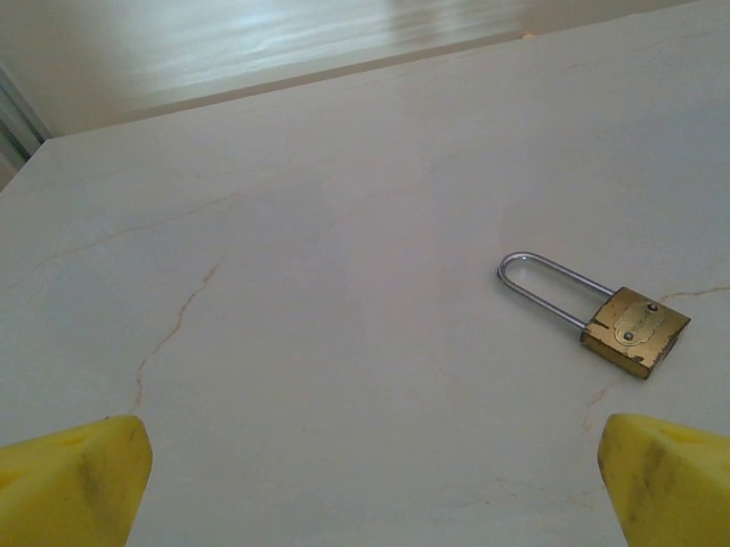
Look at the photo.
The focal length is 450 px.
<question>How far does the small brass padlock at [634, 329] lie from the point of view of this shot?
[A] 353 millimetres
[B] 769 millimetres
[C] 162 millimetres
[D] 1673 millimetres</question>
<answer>C</answer>
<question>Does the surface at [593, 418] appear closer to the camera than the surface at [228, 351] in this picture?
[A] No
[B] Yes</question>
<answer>B</answer>
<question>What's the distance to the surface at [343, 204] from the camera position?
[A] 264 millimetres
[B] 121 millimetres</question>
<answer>A</answer>
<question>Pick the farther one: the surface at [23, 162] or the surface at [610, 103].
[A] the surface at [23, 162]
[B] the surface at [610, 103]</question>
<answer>A</answer>
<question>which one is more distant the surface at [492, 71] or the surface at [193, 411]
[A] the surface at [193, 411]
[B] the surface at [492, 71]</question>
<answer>B</answer>
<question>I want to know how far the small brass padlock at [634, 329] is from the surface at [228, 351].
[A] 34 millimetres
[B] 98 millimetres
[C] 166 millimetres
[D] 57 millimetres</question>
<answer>C</answer>
